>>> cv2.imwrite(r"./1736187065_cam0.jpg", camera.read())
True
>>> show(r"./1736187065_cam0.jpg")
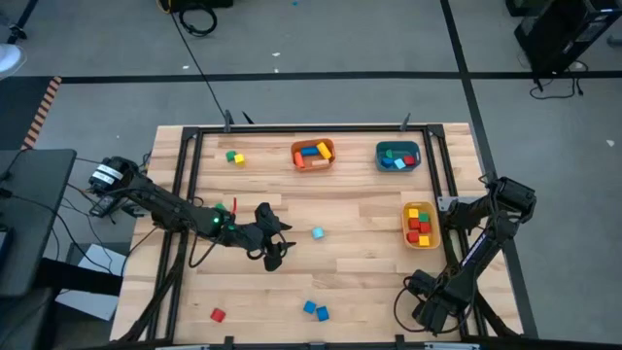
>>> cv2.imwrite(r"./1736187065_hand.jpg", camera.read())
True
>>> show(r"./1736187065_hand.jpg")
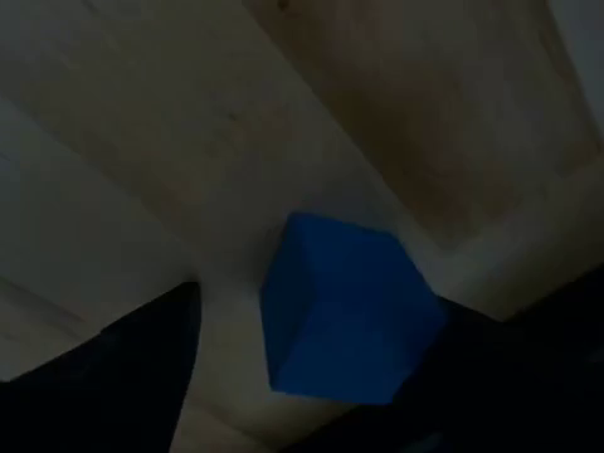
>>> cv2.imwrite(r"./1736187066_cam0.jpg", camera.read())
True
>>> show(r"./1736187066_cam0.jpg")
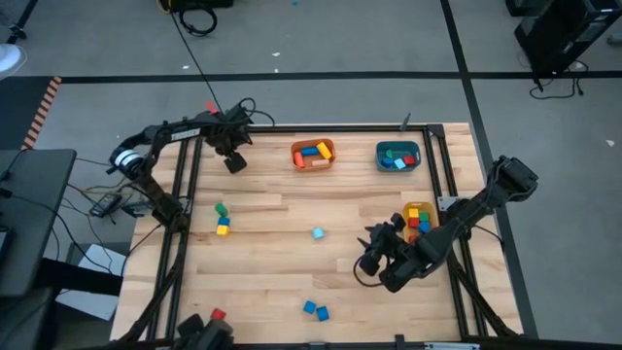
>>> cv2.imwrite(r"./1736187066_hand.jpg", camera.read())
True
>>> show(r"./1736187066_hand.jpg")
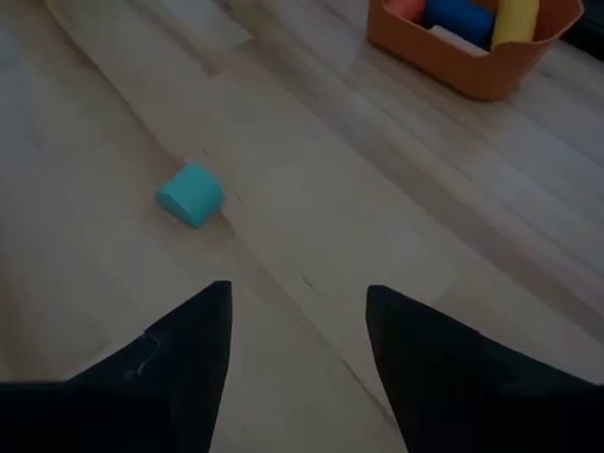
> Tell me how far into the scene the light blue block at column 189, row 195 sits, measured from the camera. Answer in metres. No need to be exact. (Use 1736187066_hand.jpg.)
0.25 metres
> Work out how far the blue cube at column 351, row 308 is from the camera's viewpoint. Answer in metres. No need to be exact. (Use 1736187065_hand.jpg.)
0.08 metres
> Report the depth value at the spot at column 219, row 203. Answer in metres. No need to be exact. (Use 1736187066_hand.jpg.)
0.26 metres
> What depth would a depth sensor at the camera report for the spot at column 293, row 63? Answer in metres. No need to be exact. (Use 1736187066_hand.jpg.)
0.36 metres
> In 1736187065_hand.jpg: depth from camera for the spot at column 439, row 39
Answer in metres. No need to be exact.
0.09 metres
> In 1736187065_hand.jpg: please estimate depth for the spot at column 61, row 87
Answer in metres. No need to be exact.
0.08 metres
